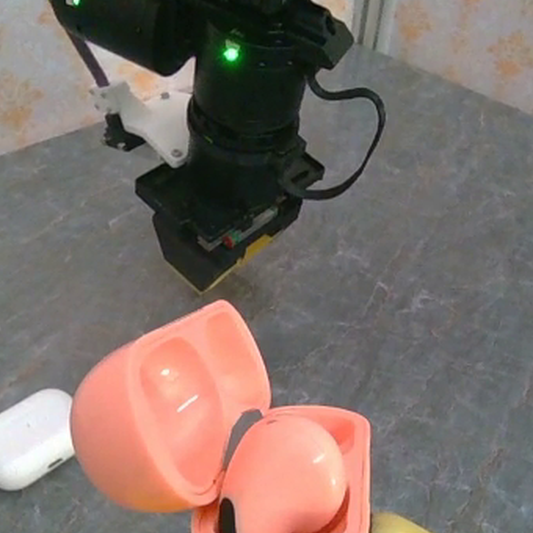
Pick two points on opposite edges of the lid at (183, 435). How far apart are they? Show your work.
True span ≈ 2.1 cm
Edge pixels: (136, 340), (214, 496)
Apparent span = √((214 - 136)² + (496 - 340)²) = 174 px
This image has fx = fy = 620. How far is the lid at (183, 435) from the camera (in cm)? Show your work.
Distance from the camera = focal length × true span / apparent span = 620 × 2.1 / 174 = 7.5 cm
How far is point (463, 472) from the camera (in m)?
0.344
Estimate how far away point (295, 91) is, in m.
0.297
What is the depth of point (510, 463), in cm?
35.0
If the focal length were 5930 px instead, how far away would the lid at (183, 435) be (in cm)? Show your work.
Distance from the camera = focal length × true span / apparent span = 5930 × 2.1 / 174 = 71.6 cm
